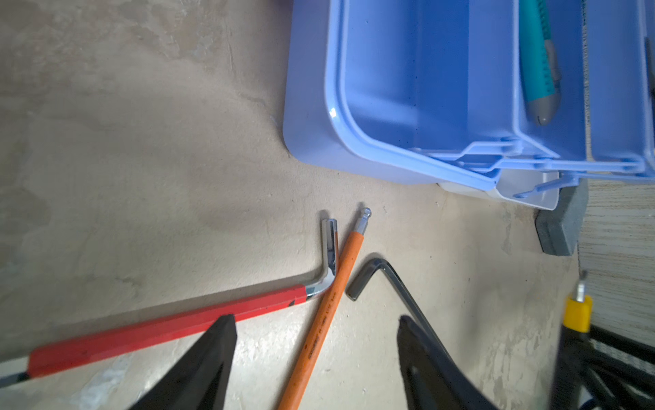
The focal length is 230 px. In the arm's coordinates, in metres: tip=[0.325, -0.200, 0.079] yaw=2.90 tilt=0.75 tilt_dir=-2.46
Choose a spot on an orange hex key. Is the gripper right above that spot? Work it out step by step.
Orange hex key: at (333, 294)
Where the gripper would land: (268, 295)
Error right in the picture ≈ 0.048 m
Error up in the picture ≈ -0.007 m
Picture right, in the arm's axes = (cos(yaw), sin(yaw)) = (cos(2.90), sin(2.90)) = (-0.971, 0.239)
Picture up, in the arm's axes = (-sin(yaw), cos(yaw)) = (-0.239, -0.971)
Move = error right × picture right + error up × picture up = 0.048 × (-0.971, 0.239) + (-0.007) × (-0.239, -0.971) = (-0.045, 0.018) m
Goal = tip + move = (0.325, -0.200) + (-0.045, 0.018) = (0.280, -0.182) m
Length of the move = √((-0.045)² + 0.018²) = 0.048 m
Lined up (within 0.02 m)? 0.048 ≥ 0.02, so no
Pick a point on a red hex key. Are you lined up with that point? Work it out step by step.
Red hex key: at (159, 327)
Where the gripper would land: (268, 295)
Error right in the picture ≈ -0.056 m
Error up in the picture ≈ -0.008 m
Picture right, in the arm's axes = (cos(yaw), sin(yaw)) = (cos(2.90), sin(2.90)) = (-0.971, 0.239)
Picture up, in the arm's axes = (-sin(yaw), cos(yaw)) = (-0.239, -0.971)
Move = error right × picture right + error up × picture up = -0.056 × (-0.971, 0.239) + (-0.008) × (-0.239, -0.971) = (0.056, -0.006) m
Goal = tip + move = (0.325, -0.200) + (0.056, -0.006) = (0.381, -0.206) m
Length of the move = √(0.056² + (-0.006)²) = 0.056 m
Lined up (within 0.02 m)? 0.056 ≥ 0.02, so no
